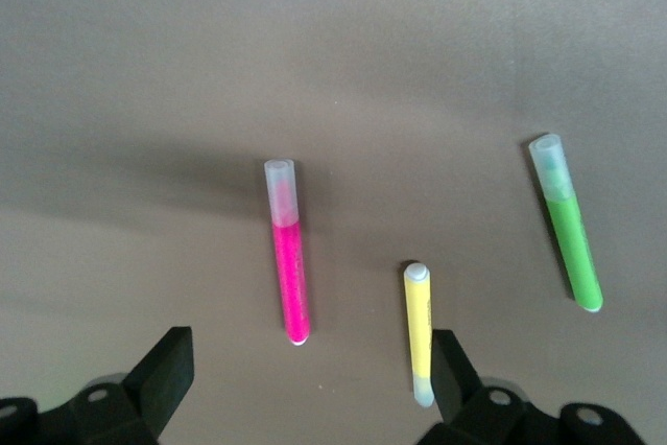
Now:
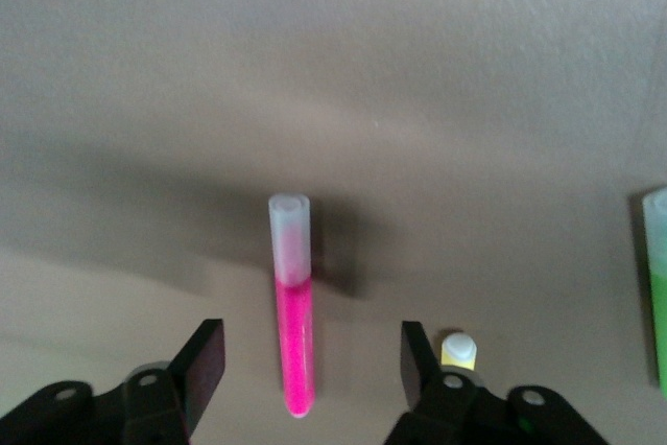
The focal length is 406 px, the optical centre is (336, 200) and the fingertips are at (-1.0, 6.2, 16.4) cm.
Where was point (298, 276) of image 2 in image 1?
[289, 221]
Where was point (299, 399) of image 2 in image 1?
[297, 328]
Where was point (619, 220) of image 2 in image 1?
[516, 162]
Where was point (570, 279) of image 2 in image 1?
[491, 212]
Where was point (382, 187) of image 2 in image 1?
[345, 149]
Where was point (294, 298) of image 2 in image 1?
[288, 239]
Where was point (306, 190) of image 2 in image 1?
[290, 155]
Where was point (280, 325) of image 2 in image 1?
[278, 262]
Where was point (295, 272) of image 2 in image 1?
[287, 217]
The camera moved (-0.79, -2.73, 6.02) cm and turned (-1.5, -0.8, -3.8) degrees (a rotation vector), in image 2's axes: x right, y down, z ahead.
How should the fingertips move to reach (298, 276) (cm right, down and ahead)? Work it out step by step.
Same point in image 1: (289, 221)
Lens distortion: small
Without the rotation = (289, 221) rotated by (1.5, 0.8, 3.8) degrees = (294, 207)
Disparity in y = 207 - 276 = -69 px
Pixels from centre = 207 - 200 = 7 px
Depth = (focal length * move down - pixels from centre * move ahead) / disparity = (406 * (-2.73) - 7 * 6.02) / (-69) = (-1108.38 - 42.14) / (-69) = -1150.52 / (-69) = 16.7 cm
Right of the camera = (x - centre x) * depth / focal length = (298 - 336) * 16.7 / 406 = -1.6 cm
Down from the camera = (y - centre y) * depth / focal length = (276 - 200) * 16.7 / 406 = 3.1 cm
Offset = (right, down, depth) - fingertips = (-1.6, 3.1, 16.7) - (-1.0, 6.2, 16.4) = (-0.6, -3.1, 0.3) cm
Between the fingers? no
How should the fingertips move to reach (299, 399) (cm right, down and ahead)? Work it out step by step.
Same point in image 1: (297, 328)
Lens distortion: small
Without the rotation = (297, 328) rotated by (1.5, 0.8, 3.8) degrees = (295, 314)
Disparity in y = 314 - 399 = -85 px
Pixels from centre = 314 - 200 = 114 px
Depth = (focal length * move down - pixels from centre * move ahead) / disparity = (406 * (-2.73) - 114 * 6.02) / (-85) = (-1108.38 - 686.28) / (-85) = -1794.66 / (-85) = 21.1 cm
Right of the camera = (x - centre x) * depth / focal length = (299 - 336) * 21.1 / 406 = -1.9 cm
Down from the camera = (y - centre y) * depth / focal length = (399 - 200) * 21.1 / 406 = 10.3 cm
Offset = (right, down, depth) - fingertips = (-1.9, 10.3, 21.1) - (-1.0, 6.2, 16.4) = (-0.9, 4.1, 4.7) cm
Between the fingers? no
